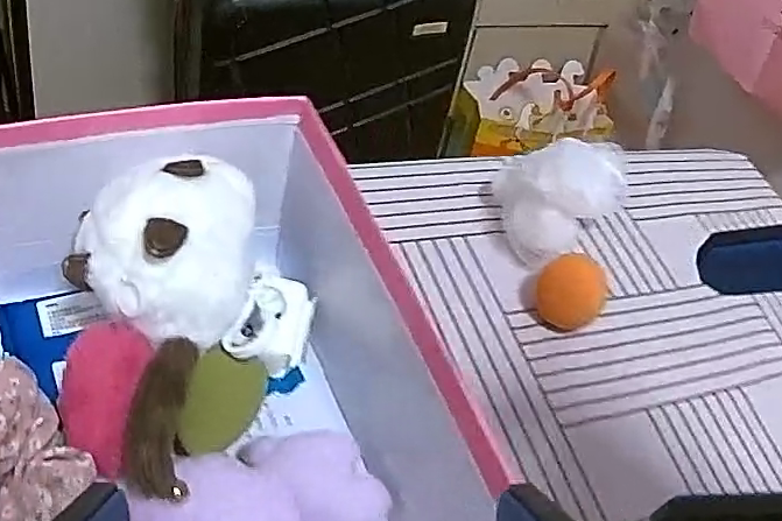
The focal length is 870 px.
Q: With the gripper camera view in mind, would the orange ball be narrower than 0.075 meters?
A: Yes.
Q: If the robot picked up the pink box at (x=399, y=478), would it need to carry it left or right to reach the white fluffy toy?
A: Right.
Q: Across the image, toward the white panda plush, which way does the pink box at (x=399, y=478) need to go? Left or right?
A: Left.
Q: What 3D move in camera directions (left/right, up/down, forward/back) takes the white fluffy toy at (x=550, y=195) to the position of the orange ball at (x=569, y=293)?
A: Right: 0.004 meters / down: 0.054 meters / back: 0.021 meters.
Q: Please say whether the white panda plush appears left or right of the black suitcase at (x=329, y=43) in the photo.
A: Left.
